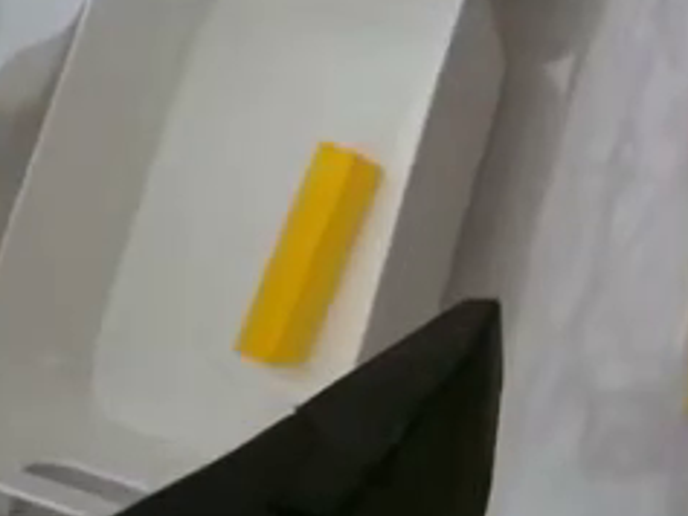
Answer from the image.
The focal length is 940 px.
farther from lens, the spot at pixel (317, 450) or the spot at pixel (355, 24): the spot at pixel (355, 24)
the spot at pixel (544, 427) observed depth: 0.32 m
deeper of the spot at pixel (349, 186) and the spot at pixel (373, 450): the spot at pixel (349, 186)
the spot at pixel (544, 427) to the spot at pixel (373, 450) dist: 0.26 m
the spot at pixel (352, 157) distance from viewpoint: 0.33 m
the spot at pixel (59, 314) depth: 0.37 m
